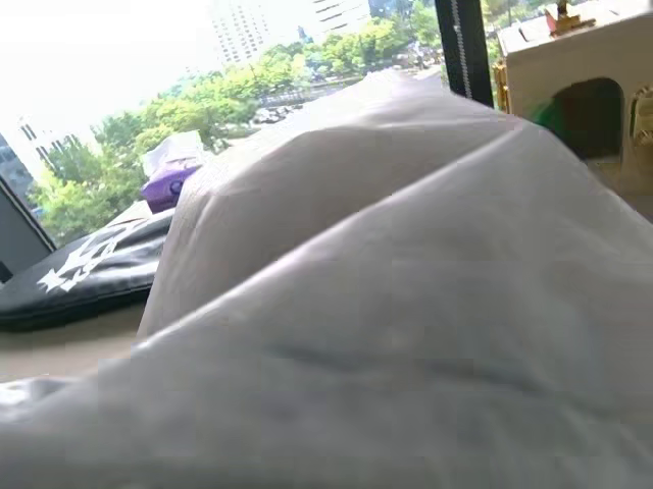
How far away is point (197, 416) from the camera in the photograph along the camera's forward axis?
62 mm

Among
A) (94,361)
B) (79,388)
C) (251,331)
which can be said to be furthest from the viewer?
(94,361)

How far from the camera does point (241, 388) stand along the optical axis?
6.8 cm

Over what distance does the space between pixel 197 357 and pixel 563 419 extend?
74 mm

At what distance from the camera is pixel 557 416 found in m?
0.081

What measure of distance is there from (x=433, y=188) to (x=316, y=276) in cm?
4.4

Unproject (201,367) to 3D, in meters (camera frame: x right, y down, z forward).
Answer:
(-0.021, 0.021, 0.069)

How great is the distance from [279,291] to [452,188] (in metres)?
0.059

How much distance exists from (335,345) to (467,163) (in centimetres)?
7.4

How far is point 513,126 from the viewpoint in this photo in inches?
5.54

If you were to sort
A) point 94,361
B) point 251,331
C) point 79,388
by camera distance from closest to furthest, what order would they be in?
1. point 79,388
2. point 251,331
3. point 94,361

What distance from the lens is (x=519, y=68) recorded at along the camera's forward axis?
297 mm

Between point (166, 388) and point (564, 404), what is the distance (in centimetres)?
7.9

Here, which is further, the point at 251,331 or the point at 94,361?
the point at 94,361

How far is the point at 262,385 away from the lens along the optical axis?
70 mm

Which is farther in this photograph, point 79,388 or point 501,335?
point 501,335

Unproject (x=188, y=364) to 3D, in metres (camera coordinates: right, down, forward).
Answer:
(-0.023, 0.021, 0.070)

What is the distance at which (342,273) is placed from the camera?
10.4 cm

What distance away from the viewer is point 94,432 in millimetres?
58

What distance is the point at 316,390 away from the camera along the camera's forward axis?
0.252ft

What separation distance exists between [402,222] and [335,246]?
0.065 ft

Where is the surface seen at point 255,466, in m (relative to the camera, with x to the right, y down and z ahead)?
(-0.010, 0.034, 0.061)

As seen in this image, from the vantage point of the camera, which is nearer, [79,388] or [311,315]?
[79,388]
